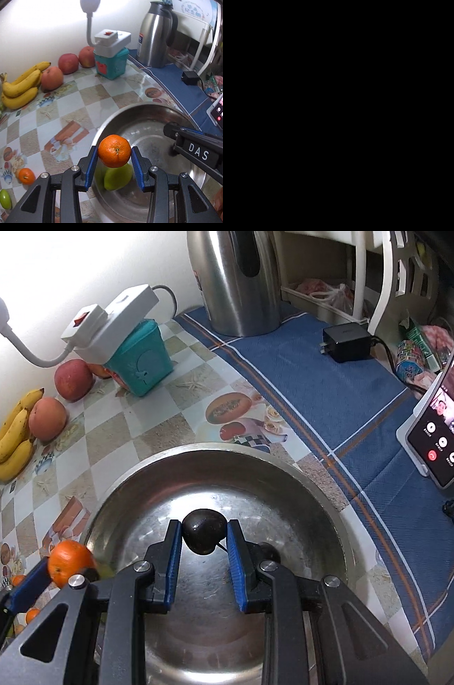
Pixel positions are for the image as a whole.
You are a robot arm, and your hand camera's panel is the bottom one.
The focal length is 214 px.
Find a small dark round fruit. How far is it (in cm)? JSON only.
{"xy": [204, 530], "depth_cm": 11.5}
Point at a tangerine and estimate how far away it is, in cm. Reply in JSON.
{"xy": [68, 561], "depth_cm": 11.4}
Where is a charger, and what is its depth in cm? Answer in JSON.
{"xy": [348, 343], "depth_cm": 19.1}
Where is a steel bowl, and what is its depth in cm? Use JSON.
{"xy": [284, 501], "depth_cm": 16.5}
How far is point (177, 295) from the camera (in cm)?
33.3
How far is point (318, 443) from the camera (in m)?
0.19
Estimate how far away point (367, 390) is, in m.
0.19
